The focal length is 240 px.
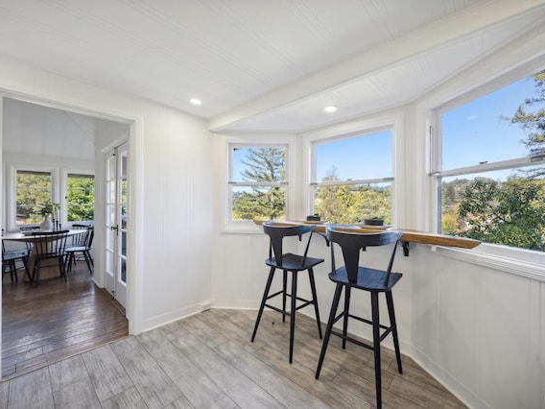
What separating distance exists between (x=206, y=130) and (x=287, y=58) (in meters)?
1.51

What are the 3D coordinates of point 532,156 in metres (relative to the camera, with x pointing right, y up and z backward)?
(1.47, 0.27, -1.34)

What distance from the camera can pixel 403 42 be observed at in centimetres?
147

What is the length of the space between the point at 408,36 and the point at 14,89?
276cm

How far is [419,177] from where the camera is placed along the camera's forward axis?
6.63 ft

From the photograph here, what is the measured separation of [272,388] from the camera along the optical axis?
1.66 m

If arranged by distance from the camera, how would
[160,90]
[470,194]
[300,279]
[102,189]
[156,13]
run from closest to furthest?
1. [156,13]
2. [470,194]
3. [160,90]
4. [300,279]
5. [102,189]

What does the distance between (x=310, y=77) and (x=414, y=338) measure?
7.69 feet

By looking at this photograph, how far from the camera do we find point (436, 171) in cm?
196

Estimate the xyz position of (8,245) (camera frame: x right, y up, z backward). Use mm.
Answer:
(-5020, -772, -4455)

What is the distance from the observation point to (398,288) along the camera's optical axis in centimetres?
210

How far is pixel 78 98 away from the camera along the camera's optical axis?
200cm

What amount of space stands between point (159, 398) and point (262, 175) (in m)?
2.29

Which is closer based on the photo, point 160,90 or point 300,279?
point 160,90

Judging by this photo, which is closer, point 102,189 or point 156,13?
point 156,13

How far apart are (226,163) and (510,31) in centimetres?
254

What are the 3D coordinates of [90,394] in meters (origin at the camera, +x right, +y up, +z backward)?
(-1.24, -1.29, -1.60)

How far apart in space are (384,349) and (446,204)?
137 centimetres

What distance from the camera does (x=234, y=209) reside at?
303cm

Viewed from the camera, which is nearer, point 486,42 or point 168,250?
point 486,42

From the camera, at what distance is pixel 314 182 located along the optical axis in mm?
2825

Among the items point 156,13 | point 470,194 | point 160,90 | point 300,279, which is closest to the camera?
point 156,13

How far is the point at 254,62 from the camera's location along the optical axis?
1.75 meters
